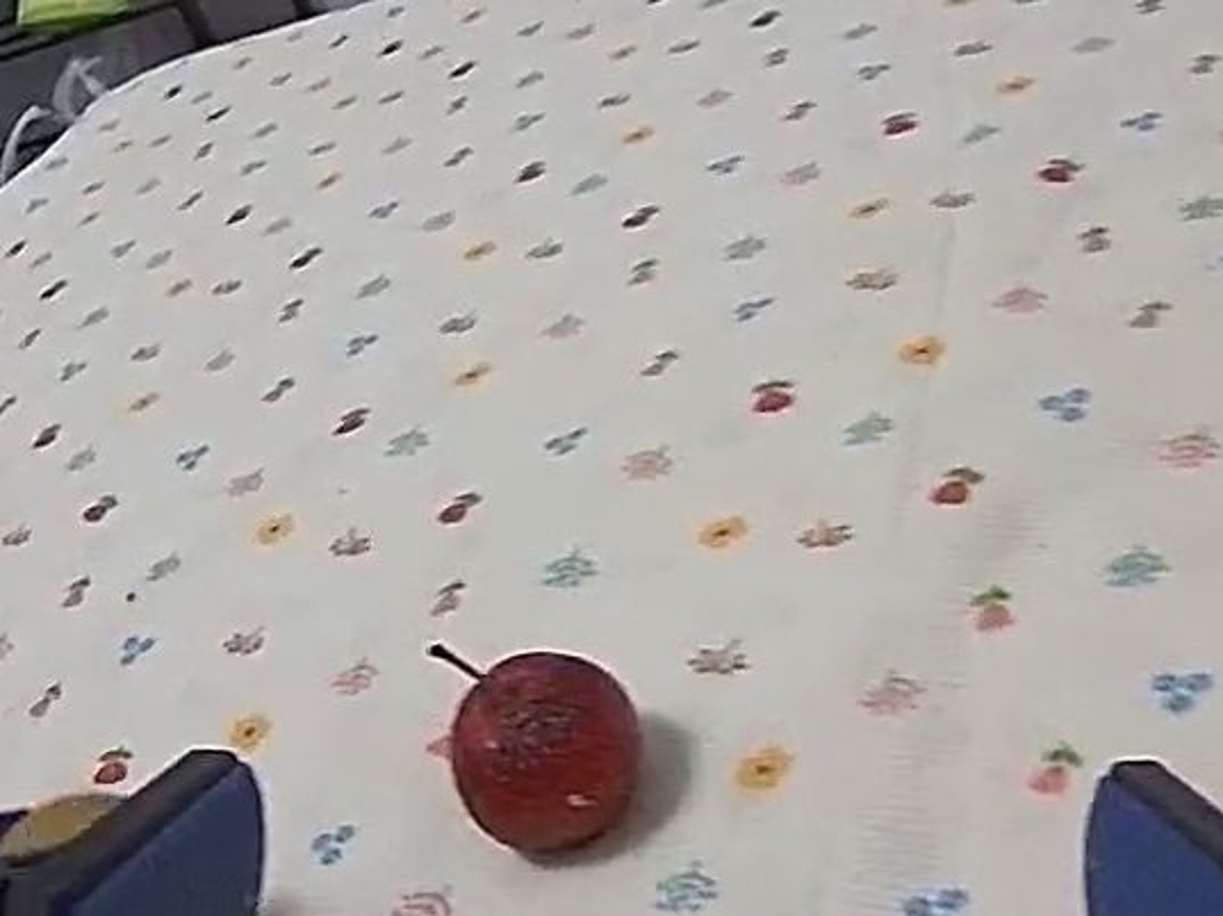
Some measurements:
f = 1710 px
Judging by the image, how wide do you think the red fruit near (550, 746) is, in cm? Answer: 2.4 centimeters.
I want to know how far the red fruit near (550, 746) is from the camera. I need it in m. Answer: 0.209 meters.
